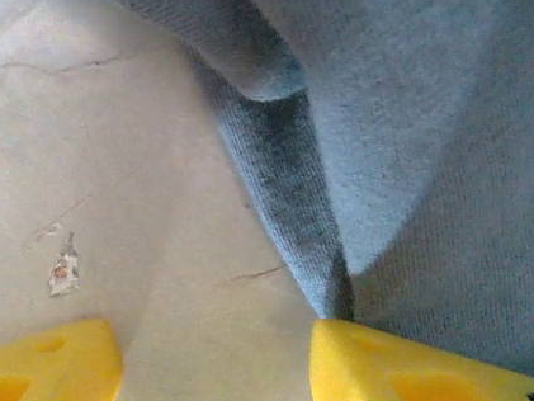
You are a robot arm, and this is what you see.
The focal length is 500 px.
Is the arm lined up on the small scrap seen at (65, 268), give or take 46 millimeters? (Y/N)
Y.
